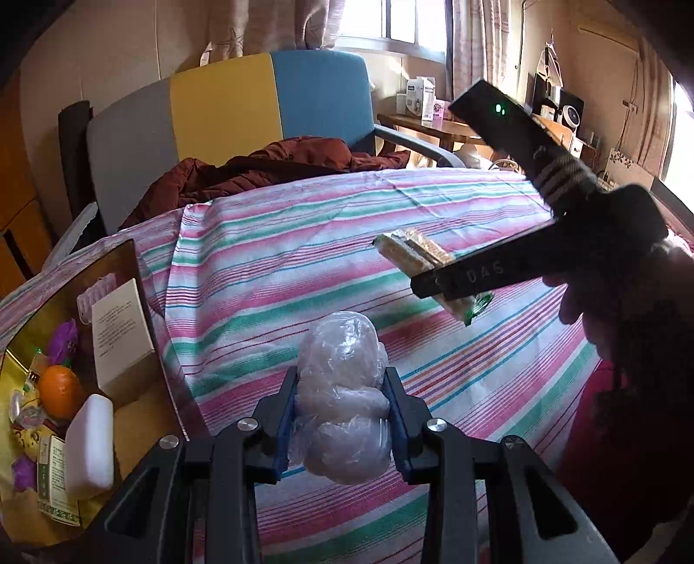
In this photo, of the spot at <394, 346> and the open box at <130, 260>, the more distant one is the open box at <130, 260>.
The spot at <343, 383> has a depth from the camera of 9.7 cm.
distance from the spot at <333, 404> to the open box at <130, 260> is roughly 28.9 cm
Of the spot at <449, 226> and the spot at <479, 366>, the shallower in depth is the spot at <479, 366>.
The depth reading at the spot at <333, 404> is 9.0 cm.
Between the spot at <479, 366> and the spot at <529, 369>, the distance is 5.1 cm.
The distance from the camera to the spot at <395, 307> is 22.8 cm.
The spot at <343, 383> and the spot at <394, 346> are 10.9 cm apart.
